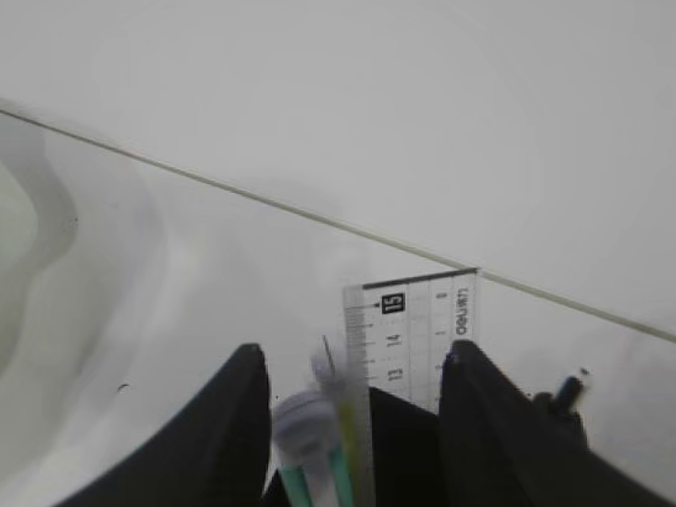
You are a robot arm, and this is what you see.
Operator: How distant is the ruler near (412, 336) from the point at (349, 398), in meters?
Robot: Around 0.021 meters.
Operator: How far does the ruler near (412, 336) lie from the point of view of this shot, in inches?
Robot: Around 5.3 inches.
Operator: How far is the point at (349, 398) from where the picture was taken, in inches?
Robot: Around 5.5 inches.
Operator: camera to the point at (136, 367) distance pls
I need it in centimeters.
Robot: Around 26.4 centimeters.
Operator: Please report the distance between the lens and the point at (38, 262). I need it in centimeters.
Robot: Around 28.8 centimeters.
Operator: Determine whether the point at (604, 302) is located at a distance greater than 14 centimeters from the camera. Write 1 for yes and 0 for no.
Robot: 1
